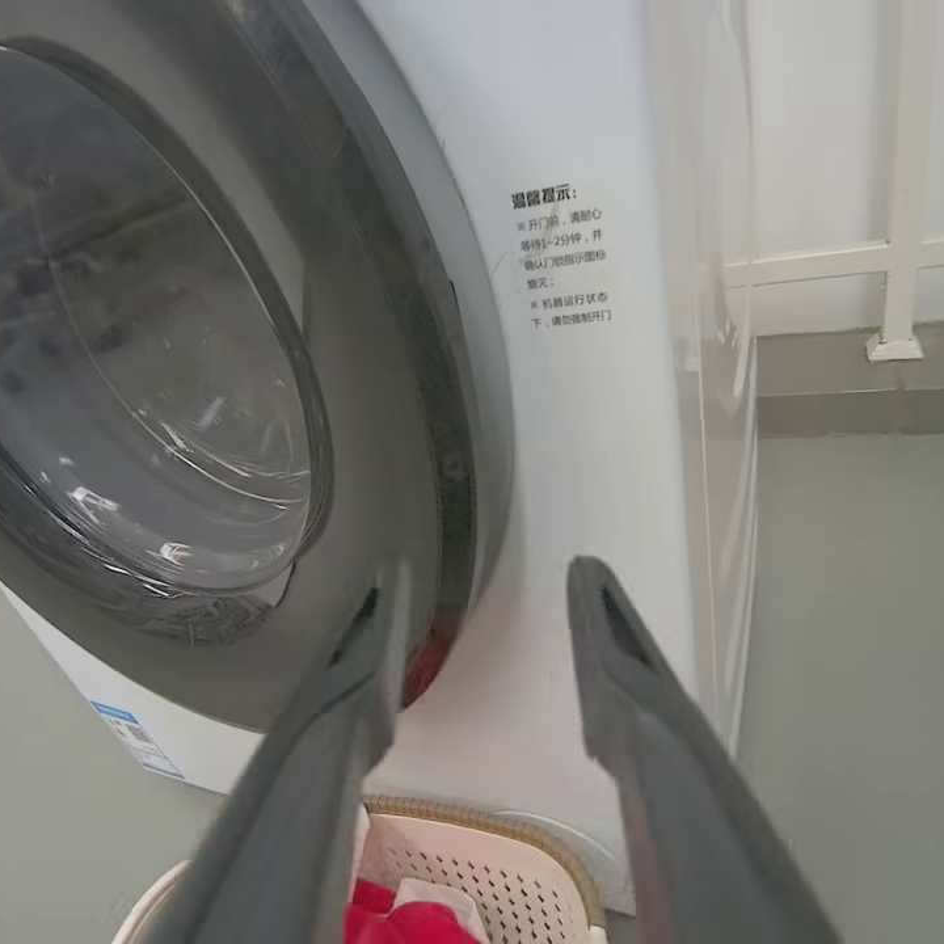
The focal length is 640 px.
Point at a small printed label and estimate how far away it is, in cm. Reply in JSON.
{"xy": [564, 253], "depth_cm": 23.2}
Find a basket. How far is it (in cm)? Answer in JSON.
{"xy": [442, 843], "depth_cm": 47.3}
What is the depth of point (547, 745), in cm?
40.0
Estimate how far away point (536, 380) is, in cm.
26.5
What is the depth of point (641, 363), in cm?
24.4
